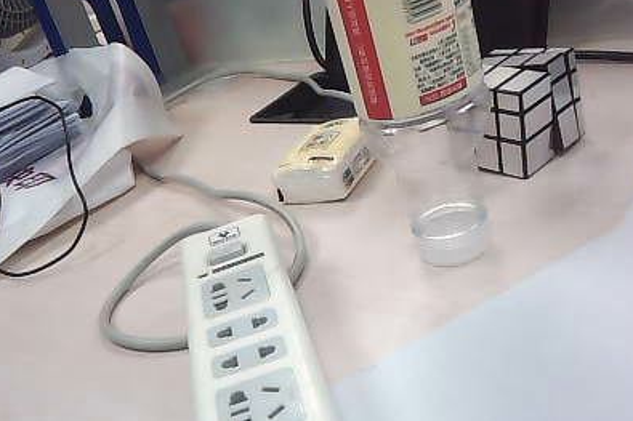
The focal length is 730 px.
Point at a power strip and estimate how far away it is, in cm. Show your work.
Position in the image: (257, 376)
Opposite edges: (196, 403), (318, 365)
Size in the image = √((318 - 196)² + (403 - 365)²) = 128 px
Real size ≈ 5.4 cm
Depth = focal length · real size / size in the image = 730 · 5.4 / 128 = 30.8 cm
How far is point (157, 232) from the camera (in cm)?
55.9
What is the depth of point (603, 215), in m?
0.390
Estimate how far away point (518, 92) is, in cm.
41.9
